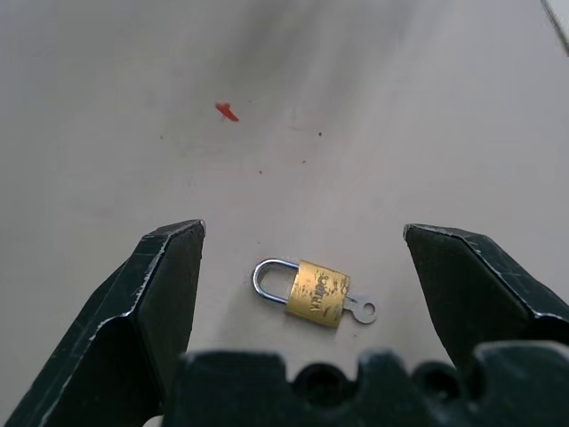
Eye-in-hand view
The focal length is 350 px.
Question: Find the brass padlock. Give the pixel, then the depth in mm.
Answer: <313, 291>, 146 millimetres

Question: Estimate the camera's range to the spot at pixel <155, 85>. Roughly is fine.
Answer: 188 millimetres

